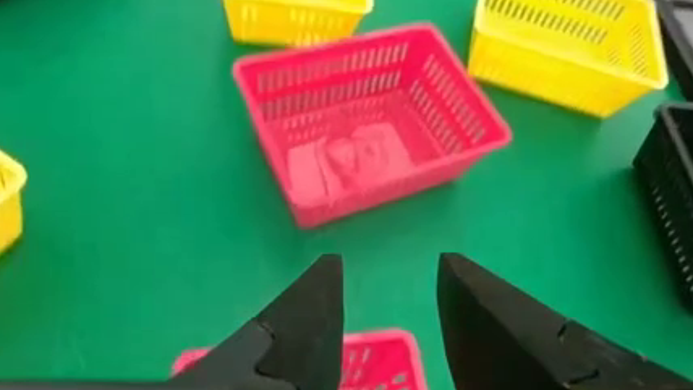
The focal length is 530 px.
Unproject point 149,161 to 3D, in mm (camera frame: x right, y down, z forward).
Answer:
(-128, -22, 339)

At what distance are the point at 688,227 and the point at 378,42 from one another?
241 millimetres

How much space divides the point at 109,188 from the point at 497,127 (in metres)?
0.25

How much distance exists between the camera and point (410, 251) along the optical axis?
343 mm

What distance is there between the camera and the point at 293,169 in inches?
13.94

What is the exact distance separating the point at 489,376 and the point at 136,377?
24.5 cm

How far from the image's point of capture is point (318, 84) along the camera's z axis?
36.3 cm

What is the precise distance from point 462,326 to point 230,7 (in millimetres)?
333

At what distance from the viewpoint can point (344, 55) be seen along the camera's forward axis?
1.167ft

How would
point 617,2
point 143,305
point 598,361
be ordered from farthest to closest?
point 617,2 → point 143,305 → point 598,361

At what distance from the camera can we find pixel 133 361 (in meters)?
0.28

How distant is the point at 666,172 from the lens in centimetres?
36.9

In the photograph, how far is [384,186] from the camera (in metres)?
0.32

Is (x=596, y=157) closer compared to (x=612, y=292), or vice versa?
(x=612, y=292)

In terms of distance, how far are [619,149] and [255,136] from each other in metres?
0.29

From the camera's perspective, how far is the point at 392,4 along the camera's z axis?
1.533 ft

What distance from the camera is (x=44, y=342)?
27.3cm

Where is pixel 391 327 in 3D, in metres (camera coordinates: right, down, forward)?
(0.026, 0.079, 0.315)

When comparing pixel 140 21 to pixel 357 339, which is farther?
pixel 140 21

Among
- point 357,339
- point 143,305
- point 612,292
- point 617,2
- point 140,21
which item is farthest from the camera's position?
point 617,2

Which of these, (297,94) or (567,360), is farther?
(297,94)

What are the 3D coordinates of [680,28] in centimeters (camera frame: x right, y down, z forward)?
(32.0, -16.0, 50.0)

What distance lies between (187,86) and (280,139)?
8.1cm
